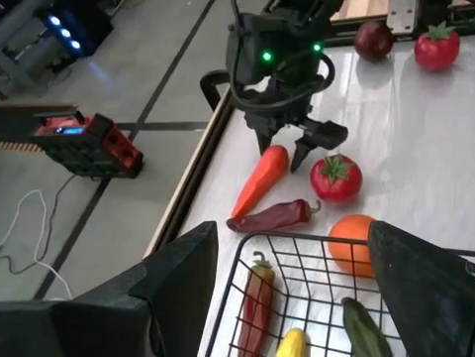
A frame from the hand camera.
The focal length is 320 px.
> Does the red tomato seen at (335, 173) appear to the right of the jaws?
Yes
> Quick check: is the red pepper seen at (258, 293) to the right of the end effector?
No
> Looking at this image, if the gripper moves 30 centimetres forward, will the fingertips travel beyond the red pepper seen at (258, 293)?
Yes
